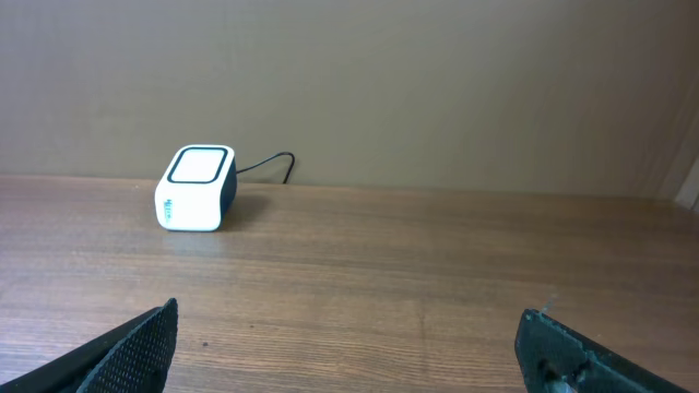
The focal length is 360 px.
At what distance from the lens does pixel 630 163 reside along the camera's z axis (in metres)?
0.596

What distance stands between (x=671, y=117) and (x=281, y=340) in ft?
2.218

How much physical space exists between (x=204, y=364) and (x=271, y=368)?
5.7cm

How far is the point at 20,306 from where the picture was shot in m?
0.355

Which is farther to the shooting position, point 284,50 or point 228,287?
point 284,50

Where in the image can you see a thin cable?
(293, 162)

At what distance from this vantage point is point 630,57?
52.8cm

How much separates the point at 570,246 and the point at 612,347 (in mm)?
177

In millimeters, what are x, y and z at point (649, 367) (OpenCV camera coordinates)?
(261, 148, 302)

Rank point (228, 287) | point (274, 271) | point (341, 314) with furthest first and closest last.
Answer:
point (274, 271)
point (228, 287)
point (341, 314)

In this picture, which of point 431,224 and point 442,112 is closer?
point 431,224

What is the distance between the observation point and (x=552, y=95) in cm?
55.8

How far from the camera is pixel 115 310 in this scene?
35.2cm

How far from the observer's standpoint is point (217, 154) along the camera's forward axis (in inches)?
20.82

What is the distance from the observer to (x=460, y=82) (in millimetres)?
558

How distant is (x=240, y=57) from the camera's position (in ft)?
1.840

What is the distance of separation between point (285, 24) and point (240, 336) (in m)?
0.444

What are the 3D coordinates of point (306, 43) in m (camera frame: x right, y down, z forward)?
(-0.061, -0.236, 0.546)
